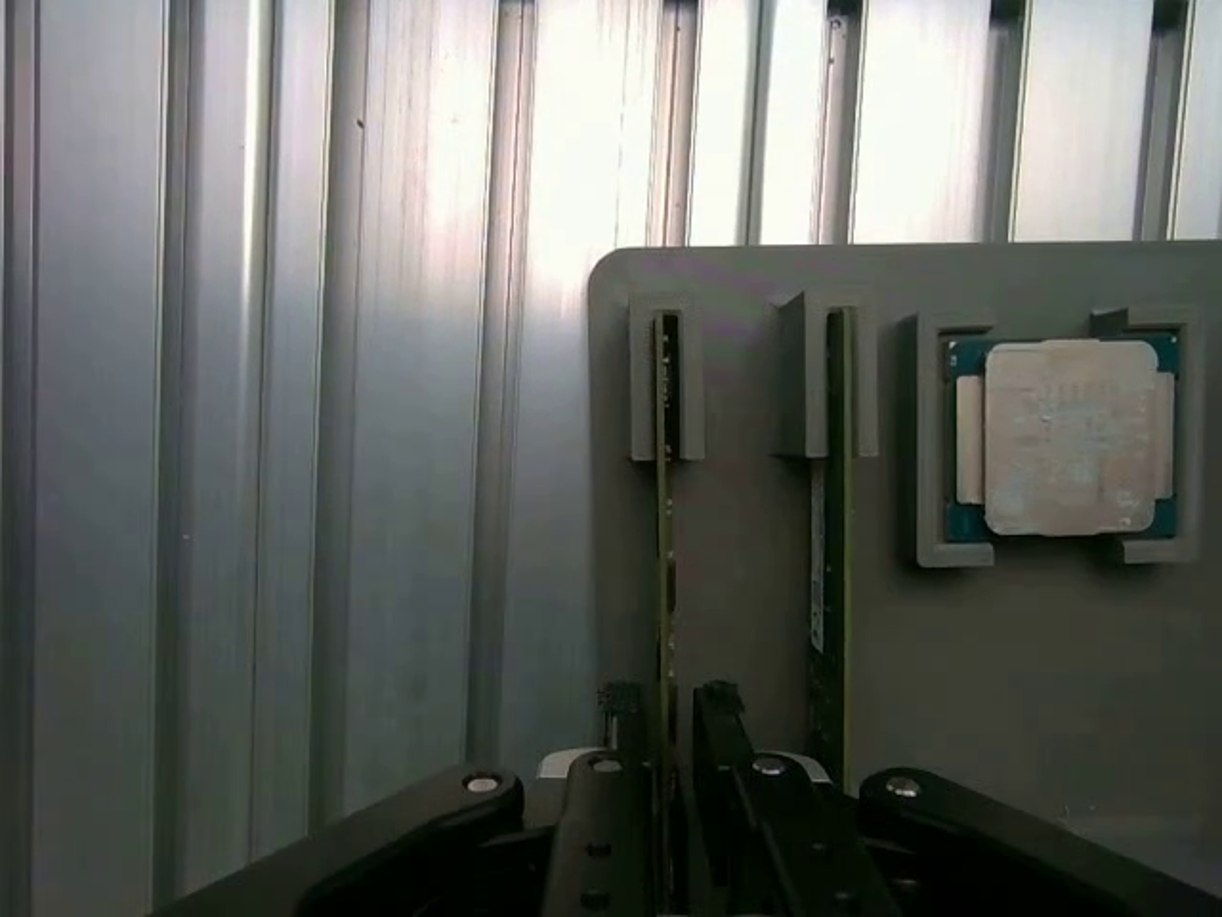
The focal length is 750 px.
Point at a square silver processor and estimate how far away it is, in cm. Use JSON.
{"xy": [1075, 409], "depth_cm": 16.4}
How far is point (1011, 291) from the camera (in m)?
0.177
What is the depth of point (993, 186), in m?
0.184
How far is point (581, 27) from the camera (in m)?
0.182
